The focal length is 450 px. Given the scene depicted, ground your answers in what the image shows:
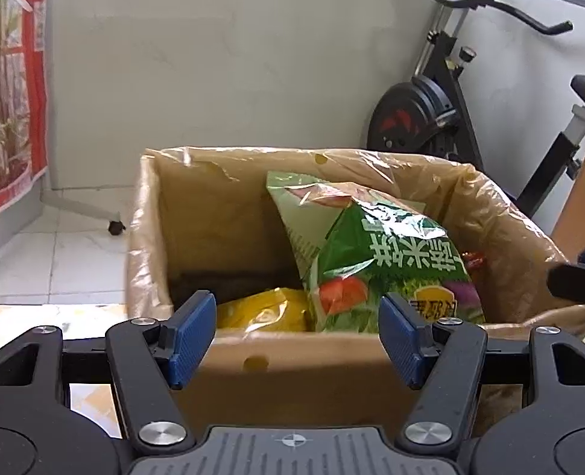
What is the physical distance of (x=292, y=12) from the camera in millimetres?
1424

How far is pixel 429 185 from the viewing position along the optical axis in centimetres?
37.8

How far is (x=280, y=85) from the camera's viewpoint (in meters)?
1.57

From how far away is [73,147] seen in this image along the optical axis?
1443 mm

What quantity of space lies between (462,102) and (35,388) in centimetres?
138.1

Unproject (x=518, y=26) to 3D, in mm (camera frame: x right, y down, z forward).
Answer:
(754, -684, 1212)

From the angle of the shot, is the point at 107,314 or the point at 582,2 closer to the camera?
the point at 107,314

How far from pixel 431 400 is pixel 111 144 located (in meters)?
1.61

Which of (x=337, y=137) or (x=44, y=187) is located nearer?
(x=44, y=187)

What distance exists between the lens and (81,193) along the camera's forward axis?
149.0cm

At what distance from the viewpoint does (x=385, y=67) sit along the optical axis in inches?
64.91

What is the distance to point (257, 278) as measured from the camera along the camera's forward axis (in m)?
0.36

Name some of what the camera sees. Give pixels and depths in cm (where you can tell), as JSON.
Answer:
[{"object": "yellow packet", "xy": [265, 311]}, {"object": "shiny green snack bag", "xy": [382, 263], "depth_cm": 25.1}, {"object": "black exercise bike", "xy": [454, 91], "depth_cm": 126.0}, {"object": "square cardboard box", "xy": [304, 366], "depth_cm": 18.4}]

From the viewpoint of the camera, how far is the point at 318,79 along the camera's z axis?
1607mm

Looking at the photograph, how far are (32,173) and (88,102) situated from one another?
358mm

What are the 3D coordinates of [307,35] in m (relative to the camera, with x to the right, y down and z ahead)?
(0.054, -0.728, 1.494)

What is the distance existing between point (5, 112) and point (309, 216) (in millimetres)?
1081
